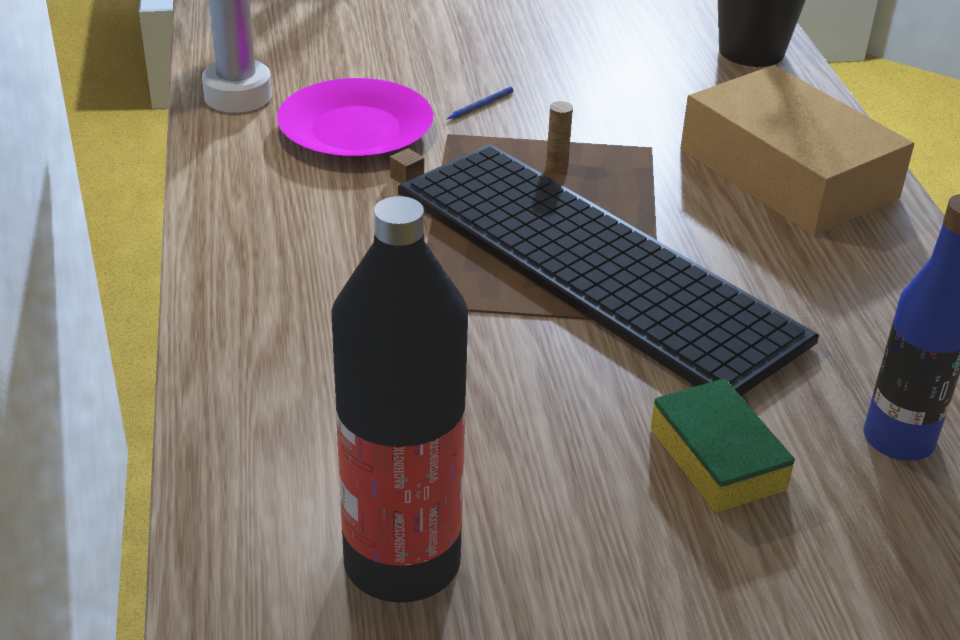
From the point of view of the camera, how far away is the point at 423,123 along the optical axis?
1483 mm

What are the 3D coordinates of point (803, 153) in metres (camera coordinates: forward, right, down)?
(1.357, 0.326, -0.168)

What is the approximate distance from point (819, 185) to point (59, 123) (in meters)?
1.104

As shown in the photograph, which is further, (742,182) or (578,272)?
(742,182)

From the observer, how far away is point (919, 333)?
1034mm

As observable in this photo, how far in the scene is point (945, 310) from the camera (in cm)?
101.8

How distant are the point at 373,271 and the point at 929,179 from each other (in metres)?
2.649

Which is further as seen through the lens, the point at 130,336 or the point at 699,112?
the point at 130,336

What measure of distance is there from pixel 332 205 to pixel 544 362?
1.050 ft

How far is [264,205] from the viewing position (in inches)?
54.21

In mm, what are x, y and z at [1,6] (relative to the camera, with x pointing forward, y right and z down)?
(1550, -550, -361)

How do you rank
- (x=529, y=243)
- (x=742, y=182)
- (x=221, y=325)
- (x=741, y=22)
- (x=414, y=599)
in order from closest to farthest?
1. (x=414, y=599)
2. (x=221, y=325)
3. (x=529, y=243)
4. (x=742, y=182)
5. (x=741, y=22)

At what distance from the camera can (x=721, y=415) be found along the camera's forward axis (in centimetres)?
109.3

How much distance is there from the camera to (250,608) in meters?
0.968

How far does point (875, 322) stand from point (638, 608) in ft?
1.401

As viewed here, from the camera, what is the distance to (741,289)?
4.131ft

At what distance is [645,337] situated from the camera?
1199 millimetres
